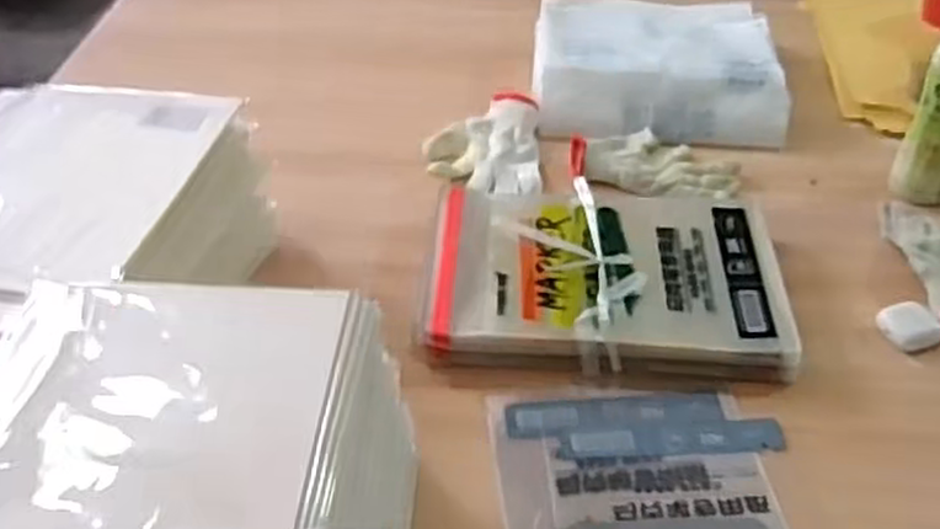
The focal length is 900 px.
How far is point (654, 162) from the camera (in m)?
1.019
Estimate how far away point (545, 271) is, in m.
0.854
